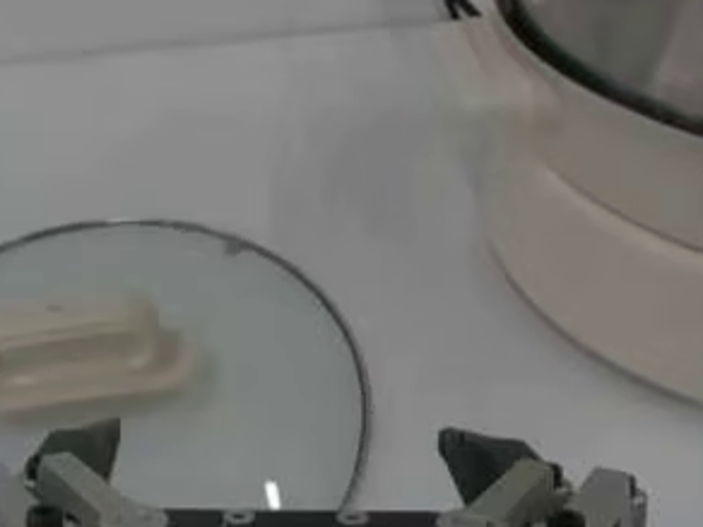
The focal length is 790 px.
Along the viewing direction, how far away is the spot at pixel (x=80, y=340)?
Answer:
~354 mm
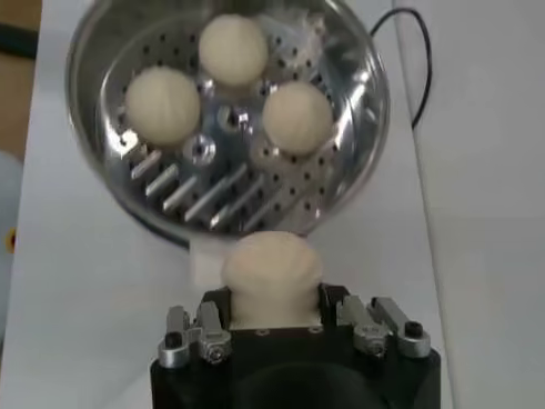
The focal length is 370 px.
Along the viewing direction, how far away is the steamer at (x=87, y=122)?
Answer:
~324 mm
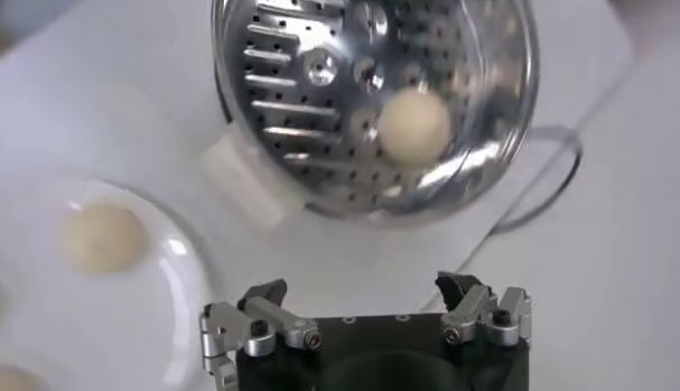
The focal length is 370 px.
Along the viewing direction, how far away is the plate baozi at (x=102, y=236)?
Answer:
~431 mm
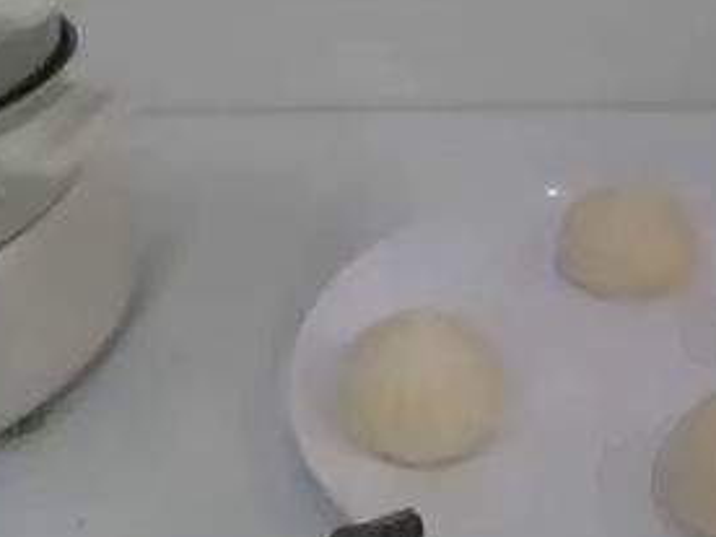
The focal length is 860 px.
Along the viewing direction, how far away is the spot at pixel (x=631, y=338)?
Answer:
~435 mm
